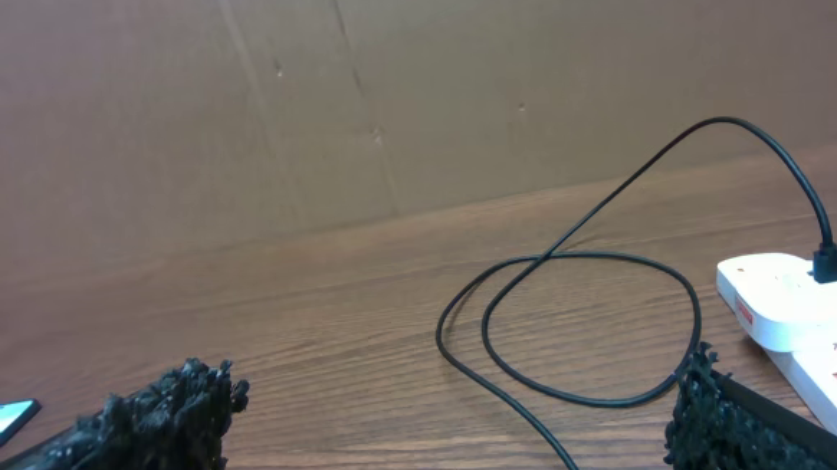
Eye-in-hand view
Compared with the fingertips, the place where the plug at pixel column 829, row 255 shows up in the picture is higher.
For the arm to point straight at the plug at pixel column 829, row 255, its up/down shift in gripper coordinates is 6 centimetres down.
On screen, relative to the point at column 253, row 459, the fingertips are higher.
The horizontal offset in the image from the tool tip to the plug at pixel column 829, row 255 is 21 centimetres right.
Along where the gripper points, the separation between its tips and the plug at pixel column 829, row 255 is 16 centimetres.
